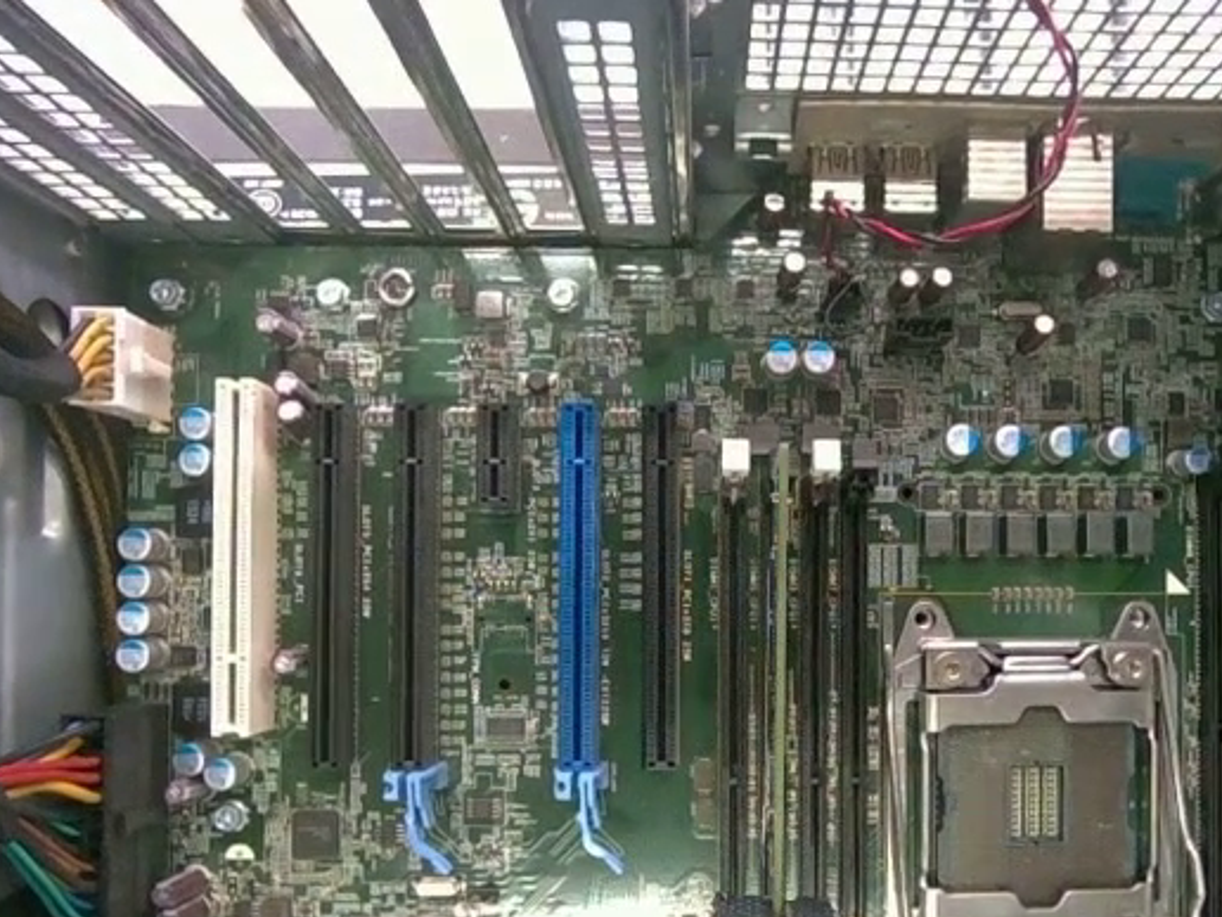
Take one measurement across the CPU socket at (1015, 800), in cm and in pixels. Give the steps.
True size ≈ 7.9 cm
Endpoints: (884, 799), (1182, 802)
Size in pixels = √((1182 − 884)² + (802 − 799)²) = 298 px
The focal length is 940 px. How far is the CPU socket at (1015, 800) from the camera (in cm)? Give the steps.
Depth = focal length × true size ÷ size in pixels = 940 × 7.9 ÷ 298 = 24.9 cm
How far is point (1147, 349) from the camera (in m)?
0.246
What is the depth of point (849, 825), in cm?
23.9
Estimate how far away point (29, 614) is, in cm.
21.3
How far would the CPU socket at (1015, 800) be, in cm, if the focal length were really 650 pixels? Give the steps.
Depth = focal length × true size ÷ size in pixels = 650 × 7.9 ÷ 298 = 17.2 cm
